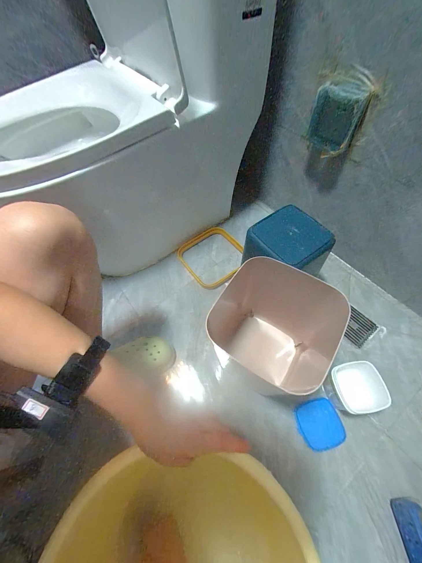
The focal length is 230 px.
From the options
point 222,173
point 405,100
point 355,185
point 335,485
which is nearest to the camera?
point 405,100

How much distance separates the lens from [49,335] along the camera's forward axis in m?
0.252

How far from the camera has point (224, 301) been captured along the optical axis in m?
0.648

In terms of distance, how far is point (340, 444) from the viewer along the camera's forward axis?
1.630ft

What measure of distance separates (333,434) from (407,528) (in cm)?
16.1

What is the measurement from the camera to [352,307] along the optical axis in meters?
0.658

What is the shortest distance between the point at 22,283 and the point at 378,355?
0.765 metres

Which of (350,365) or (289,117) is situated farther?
(289,117)

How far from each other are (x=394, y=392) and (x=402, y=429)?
0.250ft

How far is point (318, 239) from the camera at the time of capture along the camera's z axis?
49.7 cm

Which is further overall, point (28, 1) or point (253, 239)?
point (28, 1)

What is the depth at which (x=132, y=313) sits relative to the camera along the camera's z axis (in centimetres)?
68.9

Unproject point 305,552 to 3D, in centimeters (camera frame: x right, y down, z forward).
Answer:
(9.9, 28.1, 23.4)

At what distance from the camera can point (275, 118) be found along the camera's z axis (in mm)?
598

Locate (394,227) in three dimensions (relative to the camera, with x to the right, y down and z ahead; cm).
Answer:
(45.6, -13.5, 56.0)

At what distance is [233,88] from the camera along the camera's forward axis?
514mm

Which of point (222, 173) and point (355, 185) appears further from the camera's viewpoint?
point (222, 173)

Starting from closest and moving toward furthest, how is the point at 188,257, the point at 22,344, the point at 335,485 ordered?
the point at 22,344
the point at 335,485
the point at 188,257

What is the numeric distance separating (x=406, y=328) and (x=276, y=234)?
0.470m

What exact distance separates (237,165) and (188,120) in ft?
0.675

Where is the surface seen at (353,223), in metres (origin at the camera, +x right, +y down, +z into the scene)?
(0.410, -0.167, 0.649)

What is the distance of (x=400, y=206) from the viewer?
0.533 meters

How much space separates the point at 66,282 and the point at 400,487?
2.417 ft
